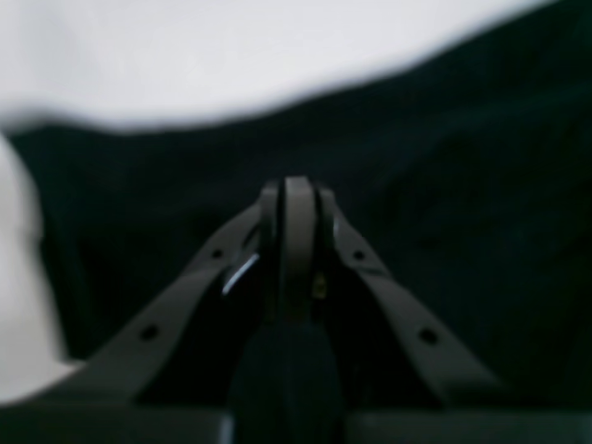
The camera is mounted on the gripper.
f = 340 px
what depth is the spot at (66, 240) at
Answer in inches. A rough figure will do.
7 inches
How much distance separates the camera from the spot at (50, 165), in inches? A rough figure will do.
8 inches
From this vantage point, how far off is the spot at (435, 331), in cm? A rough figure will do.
6 centimeters
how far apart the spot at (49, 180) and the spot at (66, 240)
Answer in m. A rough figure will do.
0.04 meters
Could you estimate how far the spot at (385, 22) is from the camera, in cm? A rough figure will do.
18 centimeters
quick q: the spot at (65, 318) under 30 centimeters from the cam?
Yes
